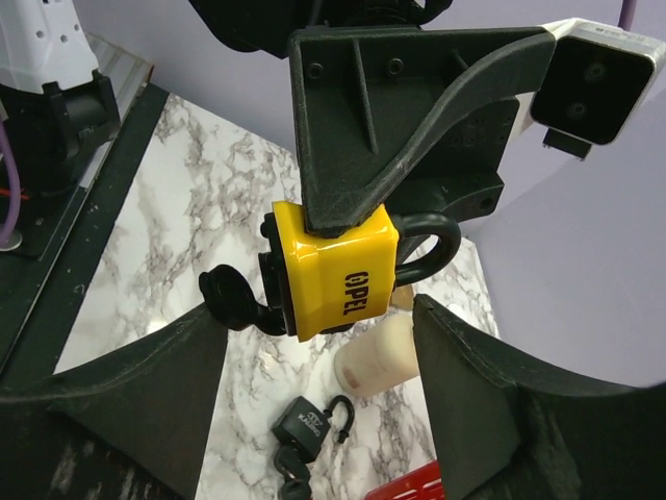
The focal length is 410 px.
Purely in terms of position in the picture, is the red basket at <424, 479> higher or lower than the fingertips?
lower
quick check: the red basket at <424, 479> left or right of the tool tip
right
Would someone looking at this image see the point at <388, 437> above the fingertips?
no
